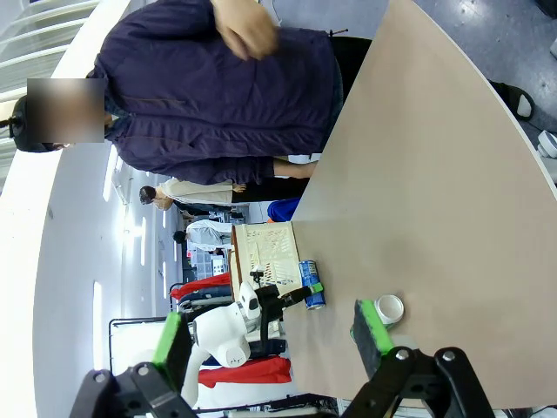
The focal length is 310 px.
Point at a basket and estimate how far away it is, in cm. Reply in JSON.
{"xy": [265, 246], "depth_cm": 102.3}
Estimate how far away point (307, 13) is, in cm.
263.0
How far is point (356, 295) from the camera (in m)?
0.643
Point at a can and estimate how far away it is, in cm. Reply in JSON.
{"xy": [308, 269], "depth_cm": 84.7}
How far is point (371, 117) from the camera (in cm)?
52.9
